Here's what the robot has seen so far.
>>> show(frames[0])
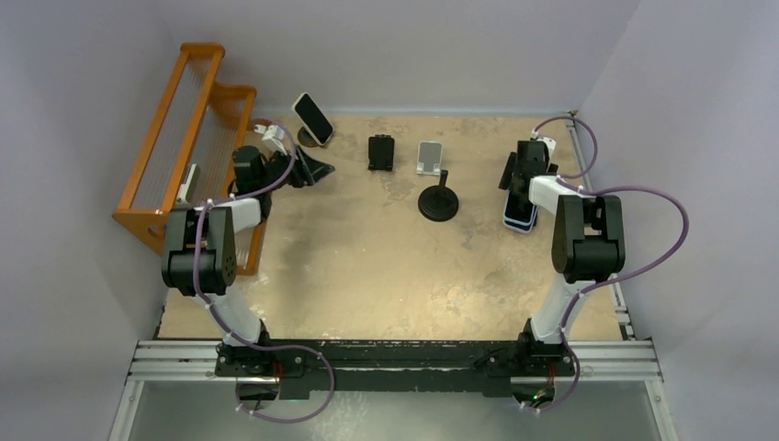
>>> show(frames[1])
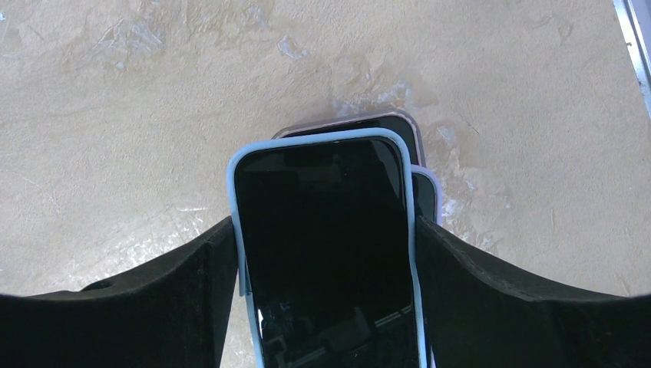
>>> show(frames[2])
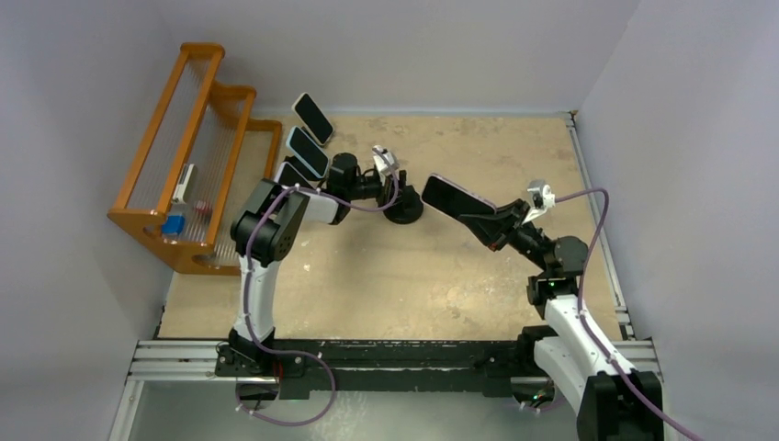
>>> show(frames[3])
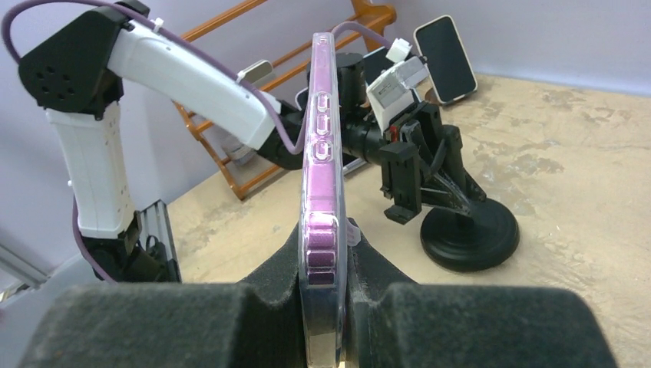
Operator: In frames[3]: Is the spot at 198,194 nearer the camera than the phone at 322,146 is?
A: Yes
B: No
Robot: B: No
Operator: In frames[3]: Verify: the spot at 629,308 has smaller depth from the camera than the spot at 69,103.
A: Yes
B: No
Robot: A: Yes
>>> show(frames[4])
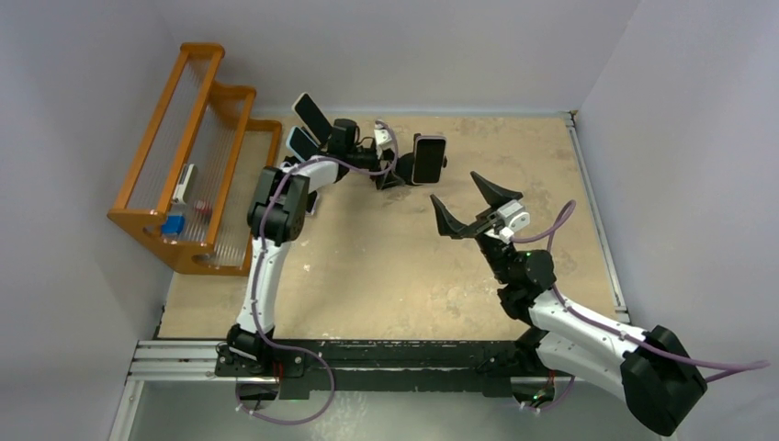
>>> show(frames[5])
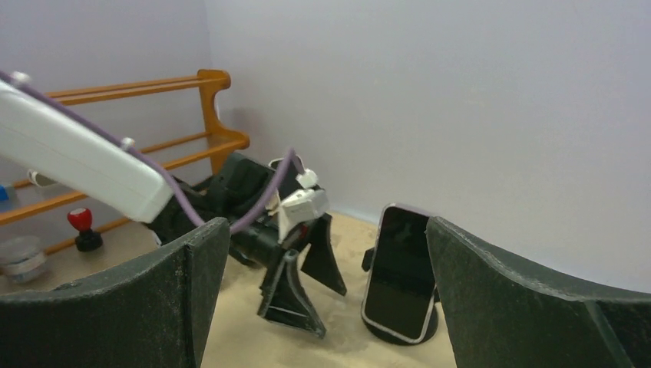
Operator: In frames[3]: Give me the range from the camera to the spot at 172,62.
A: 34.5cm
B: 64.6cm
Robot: A: 34.5cm
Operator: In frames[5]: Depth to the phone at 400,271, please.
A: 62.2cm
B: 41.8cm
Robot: B: 41.8cm
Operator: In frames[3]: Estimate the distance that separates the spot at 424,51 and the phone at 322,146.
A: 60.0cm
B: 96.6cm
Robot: A: 60.0cm
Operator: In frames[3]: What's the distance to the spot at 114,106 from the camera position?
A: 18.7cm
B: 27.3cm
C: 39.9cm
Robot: C: 39.9cm
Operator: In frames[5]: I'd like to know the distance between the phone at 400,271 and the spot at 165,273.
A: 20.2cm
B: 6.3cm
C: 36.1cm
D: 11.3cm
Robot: C: 36.1cm
